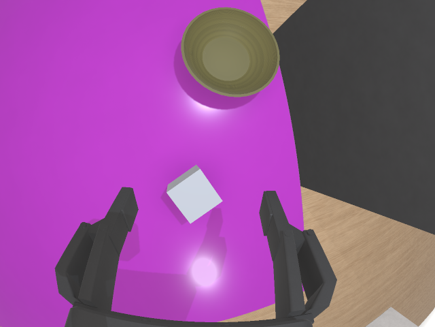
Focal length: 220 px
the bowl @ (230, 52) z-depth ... 256 millimetres.
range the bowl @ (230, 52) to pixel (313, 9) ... 572 millimetres.
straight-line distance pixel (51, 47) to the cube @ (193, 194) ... 284 millimetres.
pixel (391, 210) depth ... 460 millimetres.
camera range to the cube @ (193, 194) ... 225 millimetres.
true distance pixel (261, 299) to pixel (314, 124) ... 665 millimetres.
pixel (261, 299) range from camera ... 307 millimetres.
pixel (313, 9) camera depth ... 556 millimetres.
